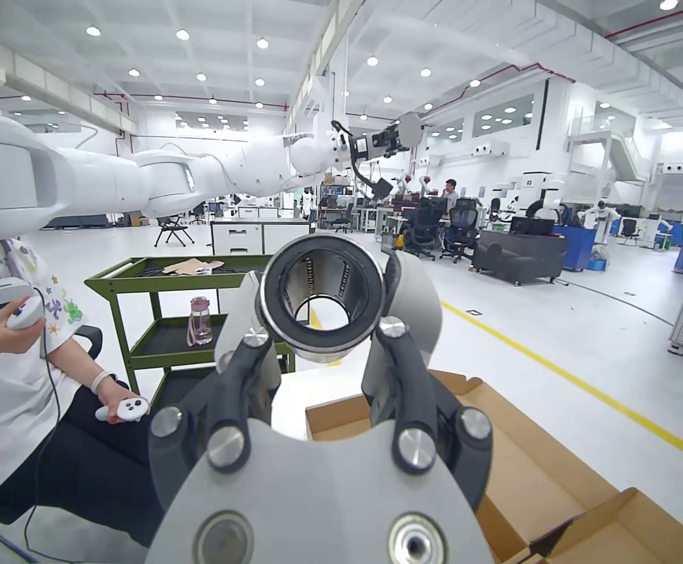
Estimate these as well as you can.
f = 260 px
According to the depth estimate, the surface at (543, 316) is 222 cm from the camera.
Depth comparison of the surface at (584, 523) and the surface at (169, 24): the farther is the surface at (169, 24).
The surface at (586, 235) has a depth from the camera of 330 cm.
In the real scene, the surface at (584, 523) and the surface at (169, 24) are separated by 598 cm, point to point.
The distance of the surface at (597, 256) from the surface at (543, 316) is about 248 cm.
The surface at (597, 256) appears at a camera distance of 353 cm.
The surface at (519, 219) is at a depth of 309 cm.
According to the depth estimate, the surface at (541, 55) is 343 cm from the camera.
